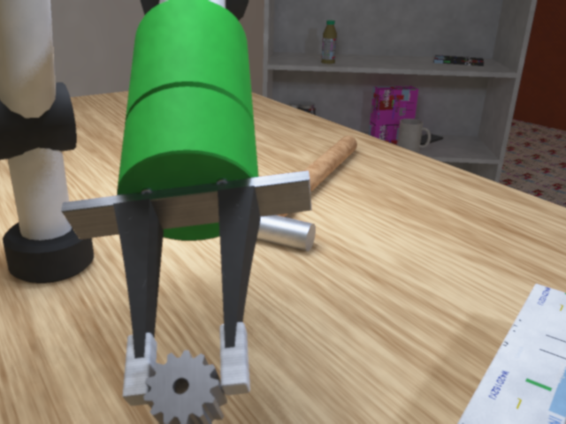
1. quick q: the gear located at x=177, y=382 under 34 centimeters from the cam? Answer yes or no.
Yes.
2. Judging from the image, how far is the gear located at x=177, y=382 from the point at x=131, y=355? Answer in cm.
The segment joining the gear located at x=177, y=382 and the point at x=131, y=355 has a length of 2.3 centimeters.
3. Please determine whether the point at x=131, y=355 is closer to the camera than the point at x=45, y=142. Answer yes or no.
Yes.
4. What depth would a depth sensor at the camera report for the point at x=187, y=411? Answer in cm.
The z-distance from the camera to the point at x=187, y=411 is 18.8 centimeters.
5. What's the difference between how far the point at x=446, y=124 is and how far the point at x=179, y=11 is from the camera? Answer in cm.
The range offset of the point at x=446, y=124 beyond the point at x=179, y=11 is 202.1 centimeters.
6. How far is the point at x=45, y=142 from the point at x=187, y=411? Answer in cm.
The actual distance between the point at x=45, y=142 and the point at x=187, y=411 is close to 30.1 centimeters.
